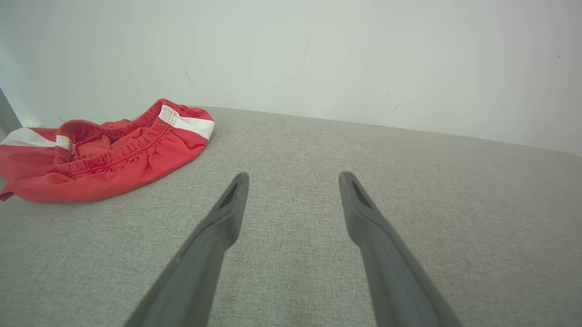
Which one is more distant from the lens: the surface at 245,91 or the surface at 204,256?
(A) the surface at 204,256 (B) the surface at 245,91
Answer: (B) the surface at 245,91
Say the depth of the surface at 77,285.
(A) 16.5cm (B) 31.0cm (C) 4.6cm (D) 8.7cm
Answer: (A) 16.5cm
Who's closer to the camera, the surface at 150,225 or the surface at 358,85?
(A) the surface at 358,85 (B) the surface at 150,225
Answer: (B) the surface at 150,225
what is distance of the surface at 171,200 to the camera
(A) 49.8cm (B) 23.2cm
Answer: (B) 23.2cm
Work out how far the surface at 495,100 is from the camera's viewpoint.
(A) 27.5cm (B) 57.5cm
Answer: (B) 57.5cm
